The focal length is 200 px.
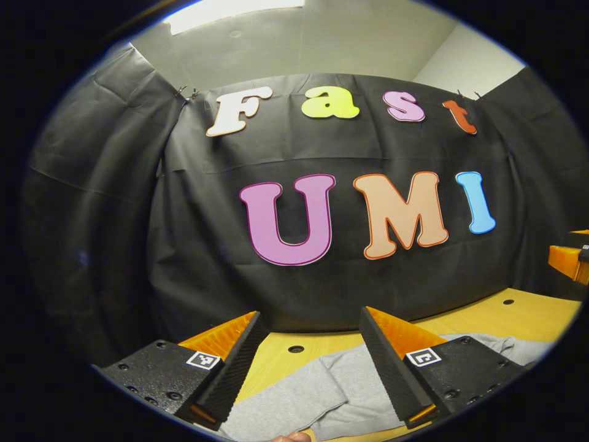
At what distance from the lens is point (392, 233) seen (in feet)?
1.95

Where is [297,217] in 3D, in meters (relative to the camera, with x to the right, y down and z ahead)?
(0.011, -0.015, 0.627)

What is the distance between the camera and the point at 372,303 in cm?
58.5

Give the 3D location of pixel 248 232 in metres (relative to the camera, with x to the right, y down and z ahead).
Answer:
(-0.154, 0.043, 0.644)

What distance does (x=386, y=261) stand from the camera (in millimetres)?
591

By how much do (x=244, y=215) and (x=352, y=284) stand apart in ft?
1.46

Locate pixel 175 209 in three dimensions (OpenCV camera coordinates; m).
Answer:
(-0.435, -0.048, 0.619)

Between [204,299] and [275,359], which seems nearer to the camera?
[275,359]

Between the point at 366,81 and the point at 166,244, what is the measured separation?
118.8cm

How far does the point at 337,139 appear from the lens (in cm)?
64.8

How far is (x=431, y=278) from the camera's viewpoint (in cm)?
56.3

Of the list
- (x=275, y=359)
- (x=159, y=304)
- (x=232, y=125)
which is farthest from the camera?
(x=232, y=125)

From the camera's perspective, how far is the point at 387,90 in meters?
0.67

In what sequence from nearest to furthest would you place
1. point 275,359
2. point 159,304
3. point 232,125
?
point 275,359 → point 159,304 → point 232,125

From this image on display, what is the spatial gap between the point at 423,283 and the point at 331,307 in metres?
0.35

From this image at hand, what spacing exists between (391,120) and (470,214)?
0.55m

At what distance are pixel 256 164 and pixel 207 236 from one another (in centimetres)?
32.9

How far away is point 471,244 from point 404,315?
0.42 metres

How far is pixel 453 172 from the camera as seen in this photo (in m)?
0.59

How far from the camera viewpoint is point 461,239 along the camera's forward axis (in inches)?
21.51

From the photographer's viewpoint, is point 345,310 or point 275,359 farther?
point 345,310

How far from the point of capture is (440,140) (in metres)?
0.61

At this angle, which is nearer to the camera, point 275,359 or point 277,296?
point 275,359
